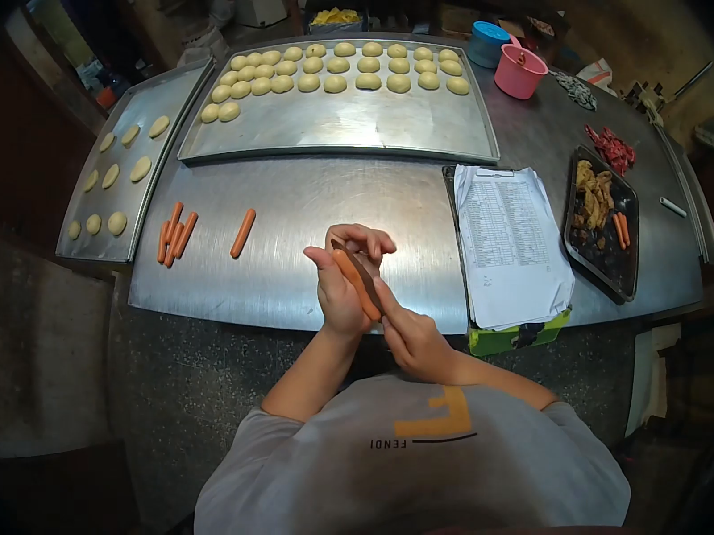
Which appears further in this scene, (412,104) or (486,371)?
(412,104)

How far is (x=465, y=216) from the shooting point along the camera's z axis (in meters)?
0.451

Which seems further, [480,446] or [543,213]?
[543,213]

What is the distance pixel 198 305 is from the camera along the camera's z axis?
440 millimetres

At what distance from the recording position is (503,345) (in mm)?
403

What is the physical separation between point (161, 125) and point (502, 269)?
2.966 ft

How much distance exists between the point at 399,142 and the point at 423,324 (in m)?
0.383

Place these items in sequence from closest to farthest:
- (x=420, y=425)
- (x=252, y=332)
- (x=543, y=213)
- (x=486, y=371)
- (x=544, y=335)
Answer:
(x=420, y=425), (x=486, y=371), (x=544, y=335), (x=543, y=213), (x=252, y=332)

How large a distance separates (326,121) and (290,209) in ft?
0.727

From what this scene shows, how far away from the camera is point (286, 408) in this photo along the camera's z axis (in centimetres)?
30.0

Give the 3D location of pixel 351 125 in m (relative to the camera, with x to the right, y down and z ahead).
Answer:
(-0.010, -0.300, 0.525)

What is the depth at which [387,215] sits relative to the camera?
1.544ft

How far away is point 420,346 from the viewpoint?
0.881 feet

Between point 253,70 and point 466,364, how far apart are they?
2.721ft

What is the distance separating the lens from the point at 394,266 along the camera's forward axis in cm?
44.5

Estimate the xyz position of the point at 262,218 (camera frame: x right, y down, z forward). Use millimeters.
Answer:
(-173, -90, 477)

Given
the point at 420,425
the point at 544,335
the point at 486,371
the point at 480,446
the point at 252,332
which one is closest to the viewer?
the point at 480,446

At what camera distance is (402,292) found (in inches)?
17.16

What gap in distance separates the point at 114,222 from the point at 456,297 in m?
0.780

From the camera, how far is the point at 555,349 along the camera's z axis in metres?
1.216

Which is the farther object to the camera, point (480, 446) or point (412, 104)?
point (412, 104)

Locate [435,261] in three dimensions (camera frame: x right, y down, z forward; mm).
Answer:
(130, -10, 445)

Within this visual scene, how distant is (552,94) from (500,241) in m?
0.630
